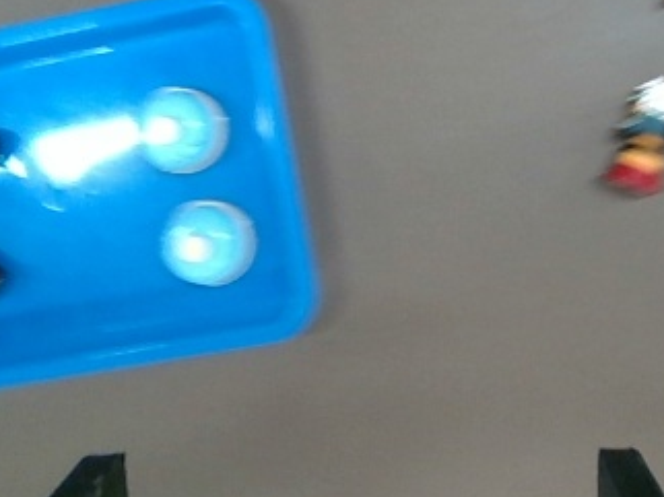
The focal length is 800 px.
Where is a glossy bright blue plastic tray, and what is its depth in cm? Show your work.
Location: (73, 205)
Opposite edges: (46, 21), (110, 368)
Size in pixels = sqrt((110 - 46)^2 + (368 - 21)^2) = 353 px
Actual size: about 26.1 cm
Distance = focal length * actual size / size in pixels = 800 * 26.1 / 353 = 59.2 cm
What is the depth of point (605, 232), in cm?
59.3
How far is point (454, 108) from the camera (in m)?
0.60
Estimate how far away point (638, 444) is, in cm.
60.1
